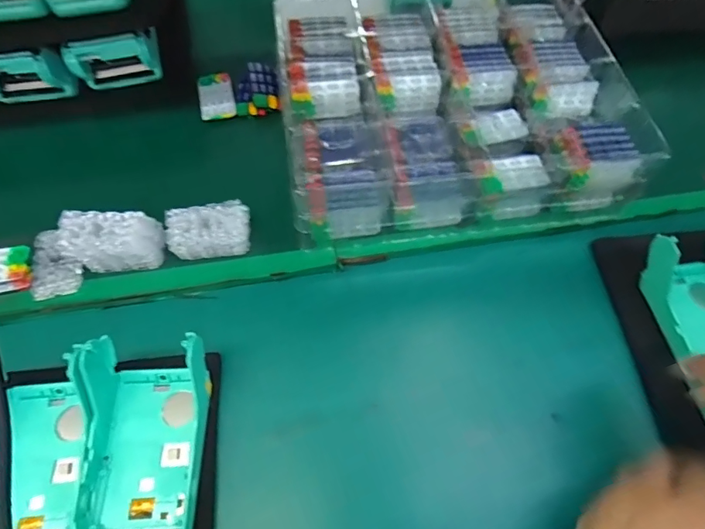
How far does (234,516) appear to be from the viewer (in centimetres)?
44.8

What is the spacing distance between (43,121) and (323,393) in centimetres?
46.2

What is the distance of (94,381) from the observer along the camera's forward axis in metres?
0.328

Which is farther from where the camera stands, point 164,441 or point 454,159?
point 454,159

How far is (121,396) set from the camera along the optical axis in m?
0.356

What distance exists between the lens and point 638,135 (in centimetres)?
40.5

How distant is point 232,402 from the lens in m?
0.480

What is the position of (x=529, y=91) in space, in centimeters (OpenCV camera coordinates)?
(18.0, -17.5, 44.0)

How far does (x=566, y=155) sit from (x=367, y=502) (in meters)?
0.412

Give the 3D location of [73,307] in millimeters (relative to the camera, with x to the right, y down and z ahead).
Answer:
(-246, 38, 395)

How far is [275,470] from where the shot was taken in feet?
1.568

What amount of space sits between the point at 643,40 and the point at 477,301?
0.583 m

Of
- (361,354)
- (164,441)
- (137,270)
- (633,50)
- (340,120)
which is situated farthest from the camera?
(633,50)

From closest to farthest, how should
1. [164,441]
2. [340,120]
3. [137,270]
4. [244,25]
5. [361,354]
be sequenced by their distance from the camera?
[164,441]
[137,270]
[340,120]
[361,354]
[244,25]

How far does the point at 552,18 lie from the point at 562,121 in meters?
0.177

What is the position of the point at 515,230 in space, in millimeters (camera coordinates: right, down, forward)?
(166, -35, 441)

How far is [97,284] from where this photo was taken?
1.322ft

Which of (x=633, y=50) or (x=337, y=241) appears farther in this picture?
(x=633, y=50)

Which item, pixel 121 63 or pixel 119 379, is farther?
pixel 121 63

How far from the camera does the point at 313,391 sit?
51.2 cm

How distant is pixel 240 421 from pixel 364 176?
0.295 metres

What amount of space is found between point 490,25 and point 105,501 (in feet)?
1.901

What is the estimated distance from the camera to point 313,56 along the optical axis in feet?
1.454
